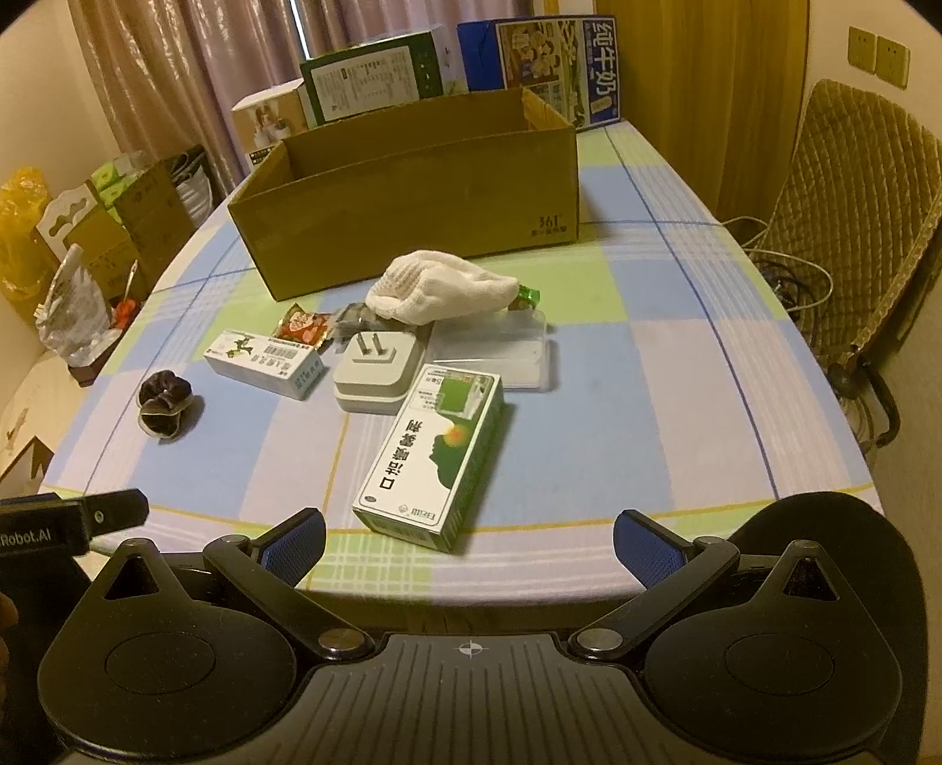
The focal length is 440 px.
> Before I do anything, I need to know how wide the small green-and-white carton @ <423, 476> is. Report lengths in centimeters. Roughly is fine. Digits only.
6
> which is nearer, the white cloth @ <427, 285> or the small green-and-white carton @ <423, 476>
small green-and-white carton
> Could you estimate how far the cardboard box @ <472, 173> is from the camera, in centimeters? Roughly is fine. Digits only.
36
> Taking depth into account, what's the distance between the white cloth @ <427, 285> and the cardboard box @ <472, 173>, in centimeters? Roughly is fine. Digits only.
15
